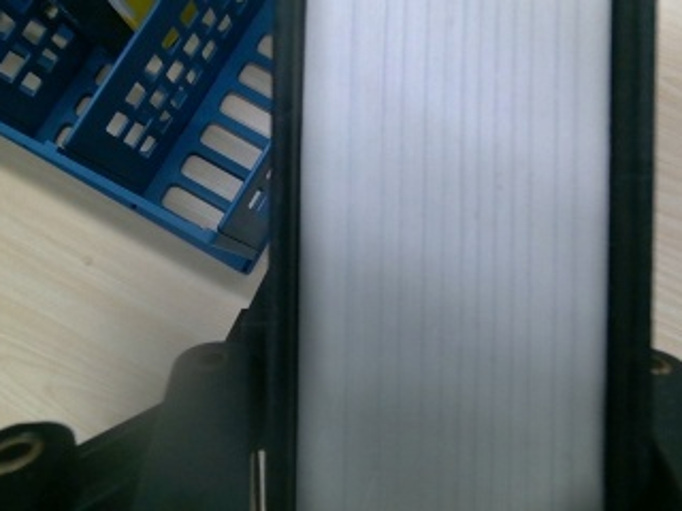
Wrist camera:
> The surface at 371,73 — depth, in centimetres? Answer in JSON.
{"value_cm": 5.8}
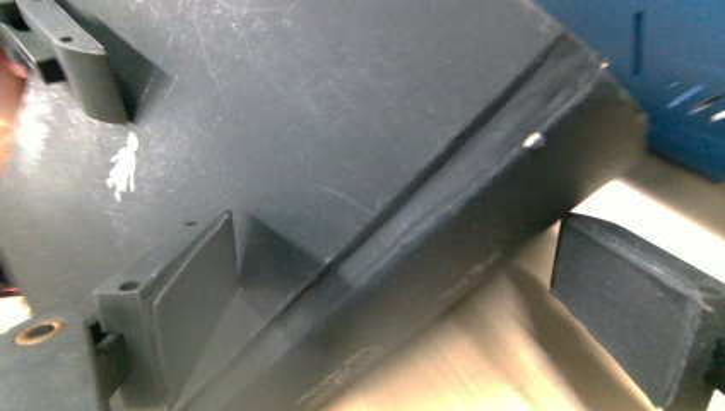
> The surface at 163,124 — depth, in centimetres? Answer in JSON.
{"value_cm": 11.7}
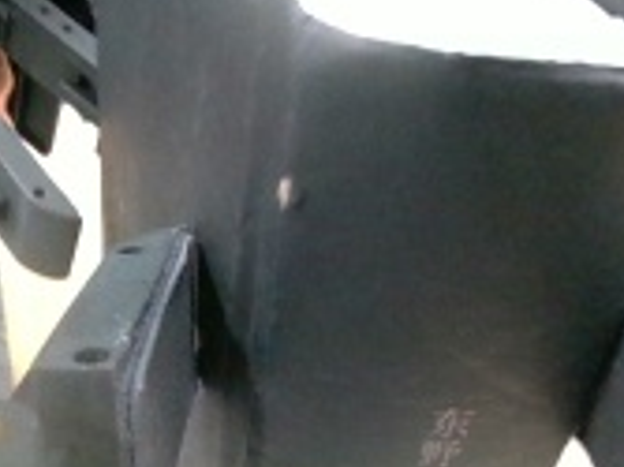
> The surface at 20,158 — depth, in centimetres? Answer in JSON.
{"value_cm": 19.7}
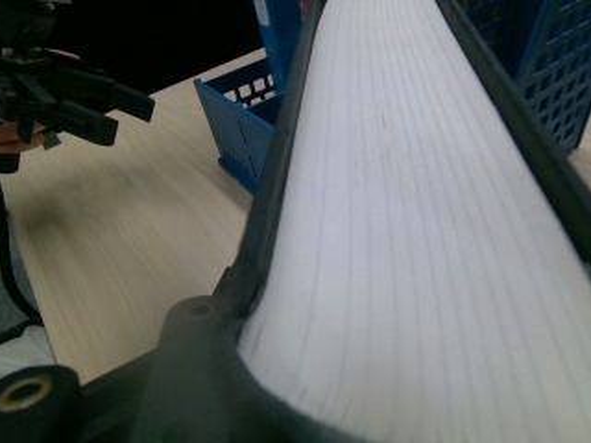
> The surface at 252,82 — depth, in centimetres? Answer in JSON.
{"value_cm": 41.8}
